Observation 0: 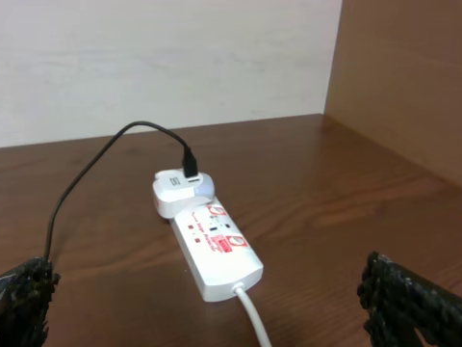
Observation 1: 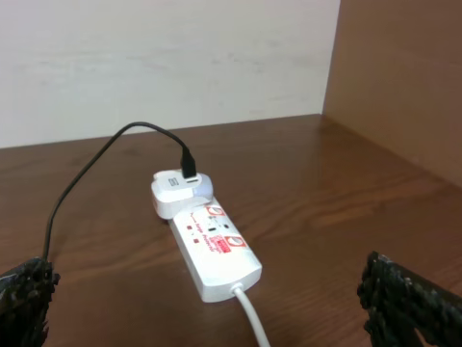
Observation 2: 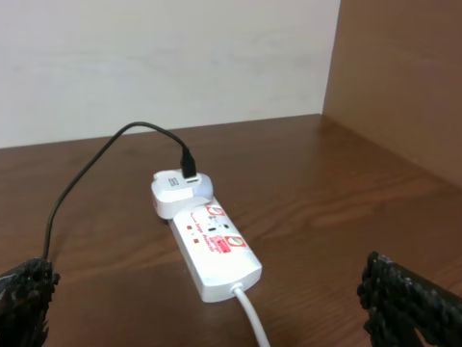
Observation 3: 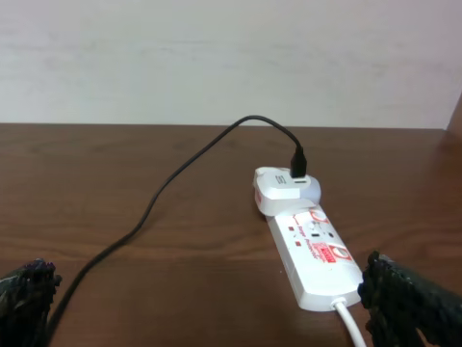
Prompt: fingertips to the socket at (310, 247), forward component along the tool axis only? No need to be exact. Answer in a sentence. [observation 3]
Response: Ignoring sideways offset, the socket at (310, 247) is ahead of the fingertips along the approach axis by 0.18 metres.

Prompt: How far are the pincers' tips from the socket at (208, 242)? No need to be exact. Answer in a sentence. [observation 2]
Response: From the end effector fingertips to the socket at (208, 242) it is 0.22 metres.

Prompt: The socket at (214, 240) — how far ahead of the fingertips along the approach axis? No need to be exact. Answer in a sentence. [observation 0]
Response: Moving straight along its axis, the tool tip reaches the level of the socket at (214, 240) after 0.19 metres.

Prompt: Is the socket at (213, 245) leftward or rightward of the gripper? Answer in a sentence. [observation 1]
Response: Horizontally, the socket at (213, 245) is offset from the gripper to the right.

